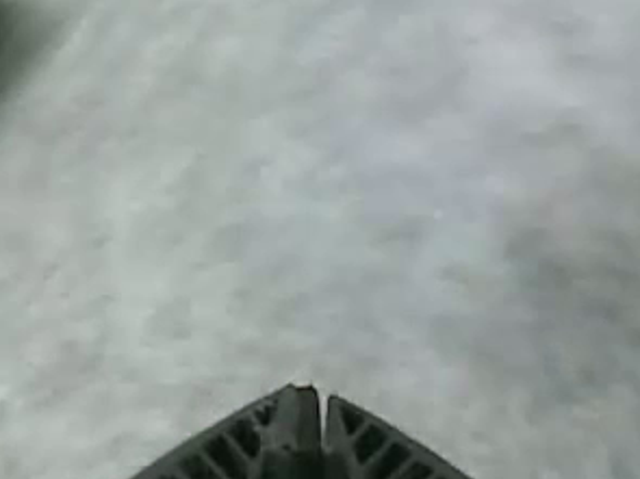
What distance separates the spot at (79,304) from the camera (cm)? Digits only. 23.0
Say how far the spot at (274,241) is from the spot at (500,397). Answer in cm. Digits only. 6.5
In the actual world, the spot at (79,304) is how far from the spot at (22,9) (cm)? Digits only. 7.0
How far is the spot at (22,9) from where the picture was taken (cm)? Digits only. 23.5
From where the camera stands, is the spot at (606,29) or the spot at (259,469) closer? spot at (259,469)
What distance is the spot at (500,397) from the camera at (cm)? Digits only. 23.1
